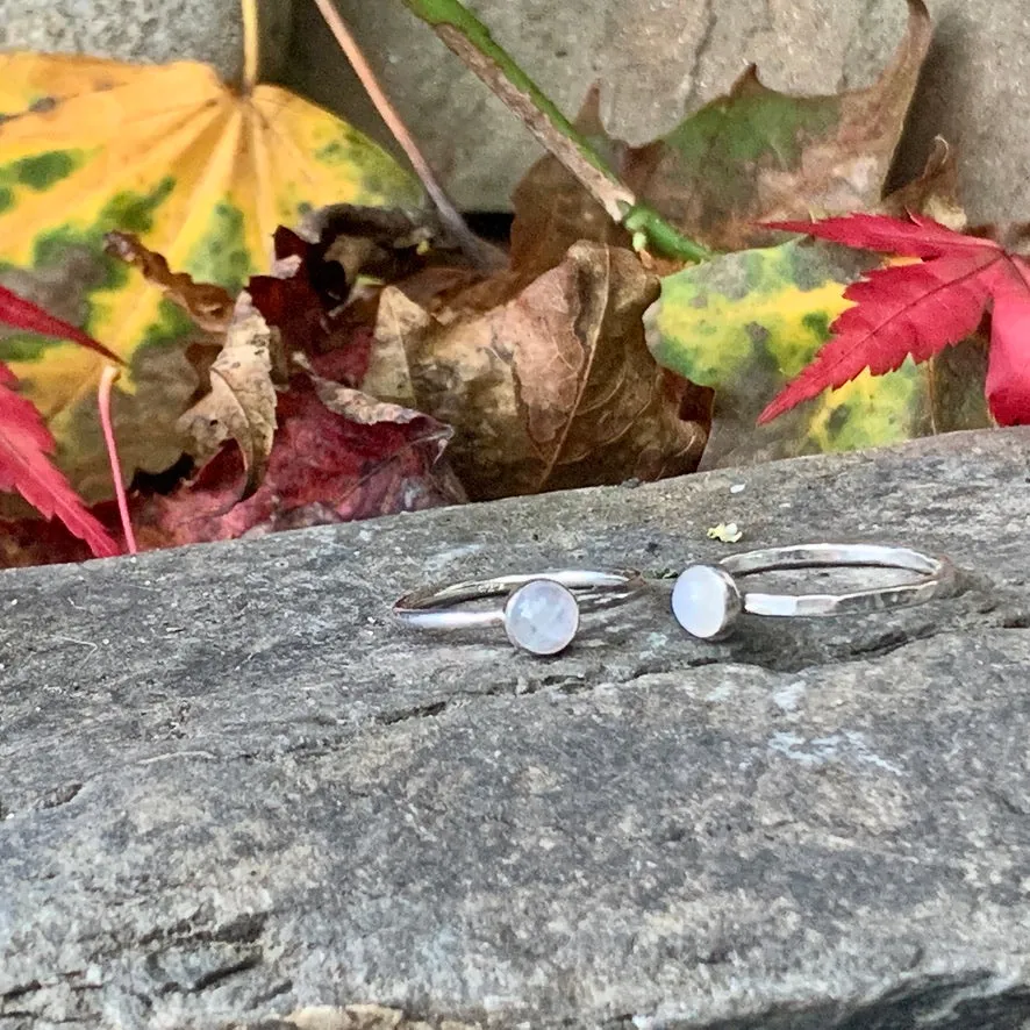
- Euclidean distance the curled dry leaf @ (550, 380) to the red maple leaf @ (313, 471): 0.02 m
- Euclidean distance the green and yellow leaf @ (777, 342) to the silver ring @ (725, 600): 0.04 m
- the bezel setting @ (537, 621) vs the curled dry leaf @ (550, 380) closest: the bezel setting
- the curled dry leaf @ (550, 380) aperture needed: 0.03 m
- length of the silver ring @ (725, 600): 0.02 m
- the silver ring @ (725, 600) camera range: 0.13 m
